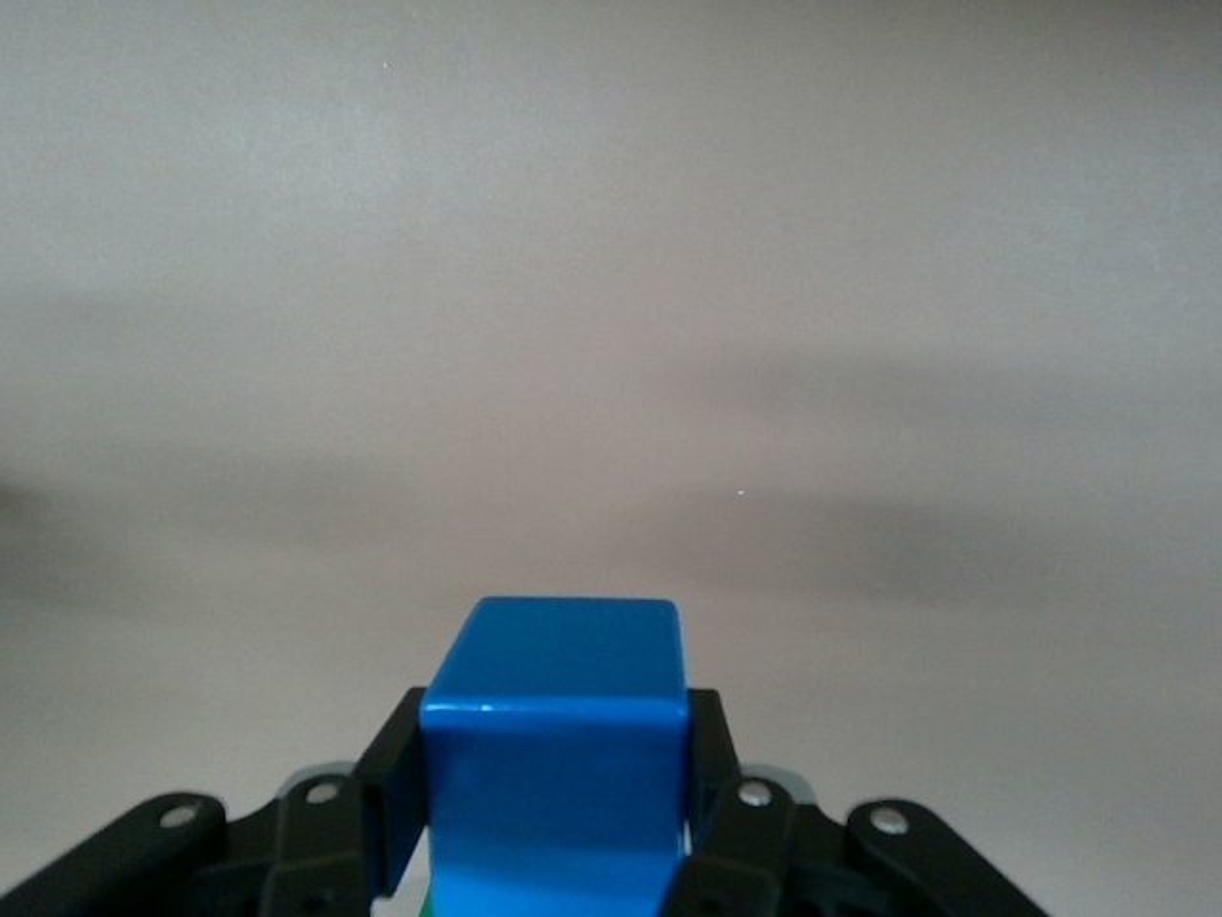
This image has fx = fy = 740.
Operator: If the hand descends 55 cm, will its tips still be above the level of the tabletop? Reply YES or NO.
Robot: NO.
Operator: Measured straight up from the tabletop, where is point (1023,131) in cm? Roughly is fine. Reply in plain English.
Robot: Relative to the tabletop, the height of point (1023,131) is 0 cm.
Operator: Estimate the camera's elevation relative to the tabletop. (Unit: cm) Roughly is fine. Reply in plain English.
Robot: The lens's height over the tabletop is 40 cm.
